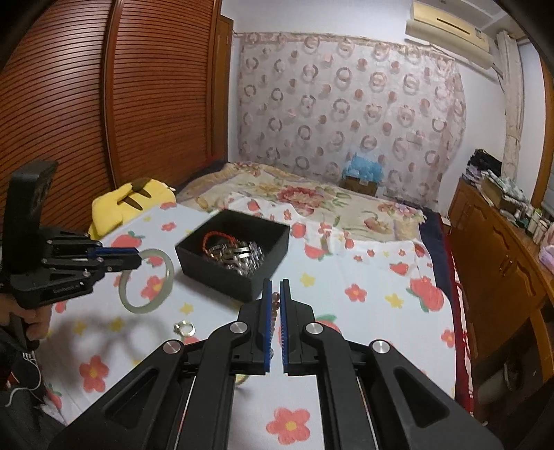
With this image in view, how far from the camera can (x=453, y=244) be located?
4.712 feet

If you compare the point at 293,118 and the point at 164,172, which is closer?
the point at 164,172

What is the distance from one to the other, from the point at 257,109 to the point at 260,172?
105.1cm

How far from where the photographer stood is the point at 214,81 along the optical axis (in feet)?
3.54

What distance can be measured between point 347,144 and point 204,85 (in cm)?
138.9

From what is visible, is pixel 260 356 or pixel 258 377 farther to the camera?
pixel 258 377

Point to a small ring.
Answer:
(184, 327)

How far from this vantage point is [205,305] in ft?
0.89

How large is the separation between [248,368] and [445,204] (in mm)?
2343

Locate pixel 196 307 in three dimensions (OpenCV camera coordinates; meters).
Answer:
(-0.109, 0.101, 0.264)

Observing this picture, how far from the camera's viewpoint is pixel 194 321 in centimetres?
24.7

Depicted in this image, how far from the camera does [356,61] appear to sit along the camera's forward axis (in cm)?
135.6

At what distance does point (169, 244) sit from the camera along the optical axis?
1.217 ft

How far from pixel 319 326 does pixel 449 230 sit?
2.21 metres

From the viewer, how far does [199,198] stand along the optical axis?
3.303 feet

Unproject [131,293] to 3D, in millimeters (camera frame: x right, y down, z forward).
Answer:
(-224, 93, 267)

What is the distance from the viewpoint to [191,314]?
10.02 inches

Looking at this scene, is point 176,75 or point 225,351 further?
point 176,75
